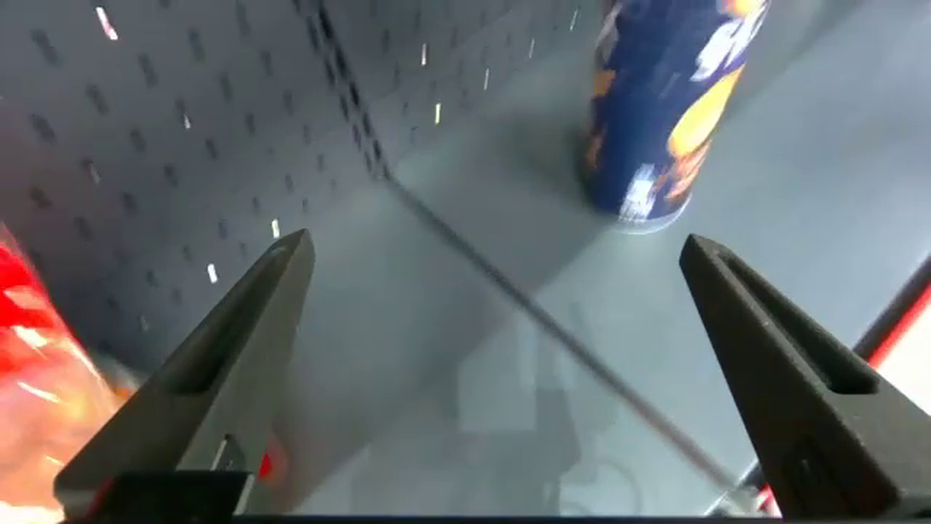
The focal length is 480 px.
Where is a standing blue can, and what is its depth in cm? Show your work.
Pixel: (662, 124)
Edge pixels: (596, 72), (718, 123)
Span in the image = sqrt((718 - 596)^2 + (123 - 72)^2) = 132 px
Physical span ≈ 6.6 cm
Depth = focal length * physical span / span in the image = 480 * 6.6 / 132 = 24.0 cm
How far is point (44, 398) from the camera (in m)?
0.163
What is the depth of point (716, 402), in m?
0.238
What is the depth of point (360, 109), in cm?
32.1
